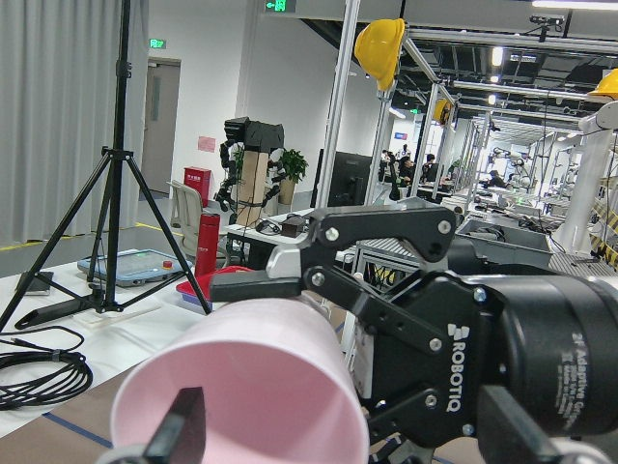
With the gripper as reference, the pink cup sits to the left.
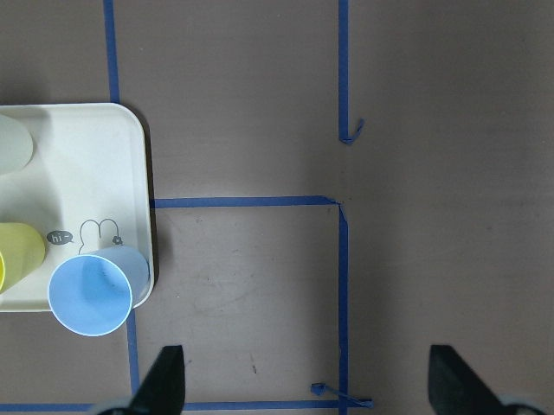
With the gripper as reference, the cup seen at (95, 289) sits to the left.
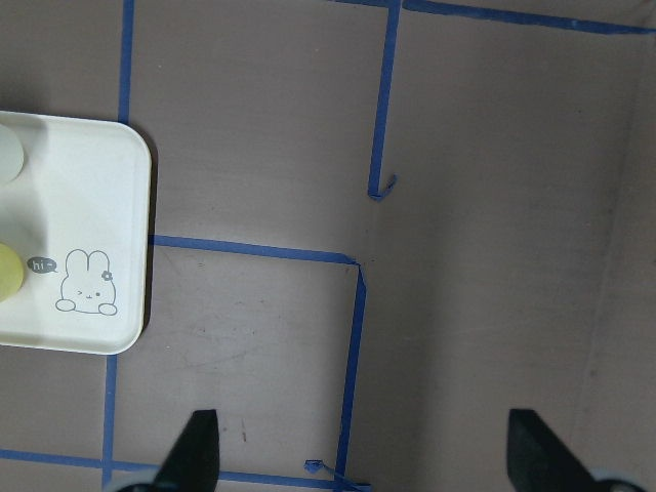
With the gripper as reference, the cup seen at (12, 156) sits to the left.
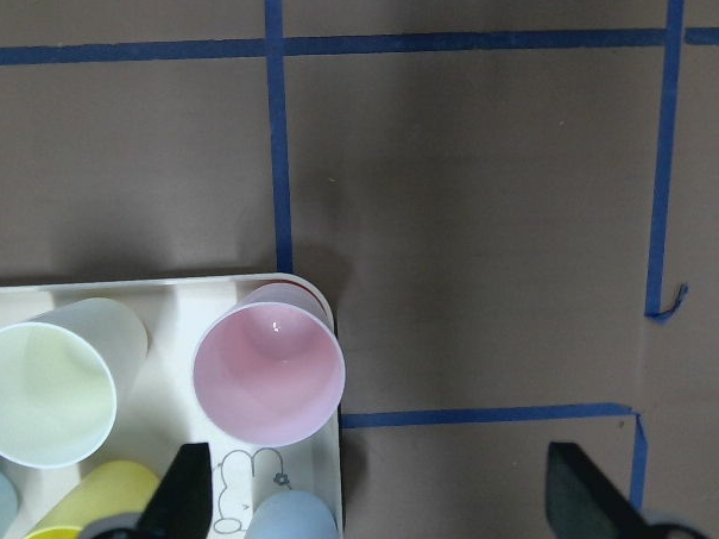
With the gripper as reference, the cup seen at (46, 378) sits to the left.
